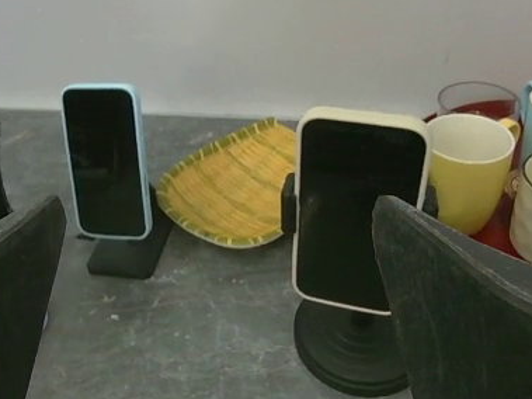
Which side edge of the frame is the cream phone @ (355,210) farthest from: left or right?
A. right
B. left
B.
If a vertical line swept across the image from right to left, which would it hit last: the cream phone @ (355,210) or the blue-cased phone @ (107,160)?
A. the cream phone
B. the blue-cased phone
B.
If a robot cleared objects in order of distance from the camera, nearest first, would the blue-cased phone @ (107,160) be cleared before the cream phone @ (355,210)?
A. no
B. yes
A.
